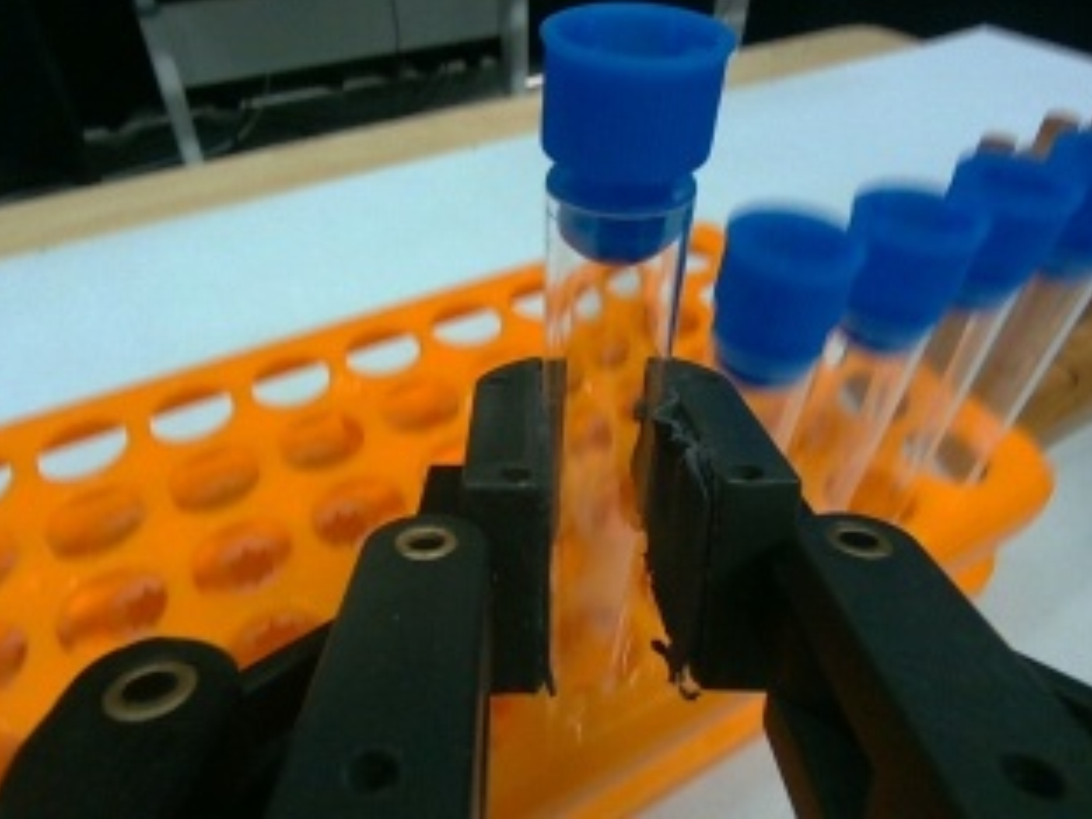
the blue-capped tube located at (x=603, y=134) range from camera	0.059 m
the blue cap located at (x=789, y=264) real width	0.014 m
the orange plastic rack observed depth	0.147 m
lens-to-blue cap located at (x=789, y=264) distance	0.084 m
